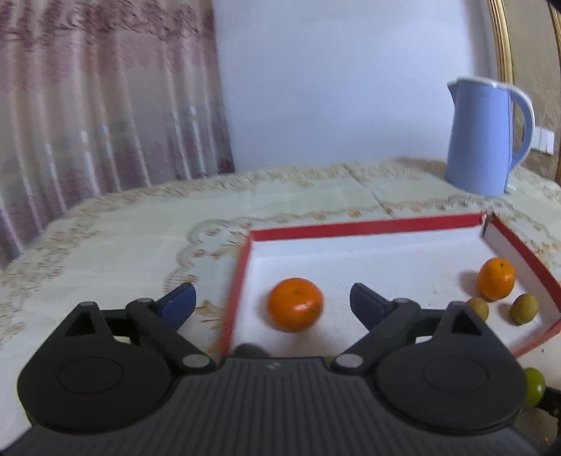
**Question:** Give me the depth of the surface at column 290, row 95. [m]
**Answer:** 1.05 m.

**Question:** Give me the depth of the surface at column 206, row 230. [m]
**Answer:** 0.36 m.

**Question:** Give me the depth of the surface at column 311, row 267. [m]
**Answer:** 0.27 m.

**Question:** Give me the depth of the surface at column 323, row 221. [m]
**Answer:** 0.36 m.

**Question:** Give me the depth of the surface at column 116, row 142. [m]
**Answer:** 0.76 m.

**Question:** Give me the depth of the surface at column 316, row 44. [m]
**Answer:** 0.90 m.

